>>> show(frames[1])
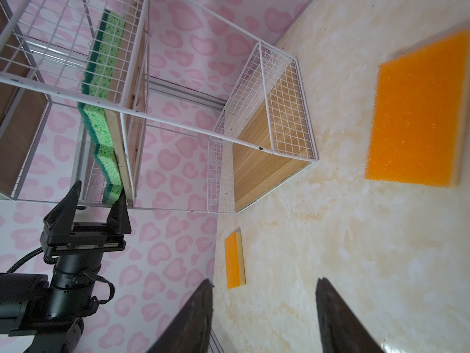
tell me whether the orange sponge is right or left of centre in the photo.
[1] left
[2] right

2

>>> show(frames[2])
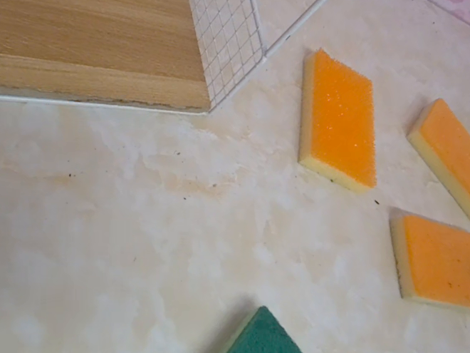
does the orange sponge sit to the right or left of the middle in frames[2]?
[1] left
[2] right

2

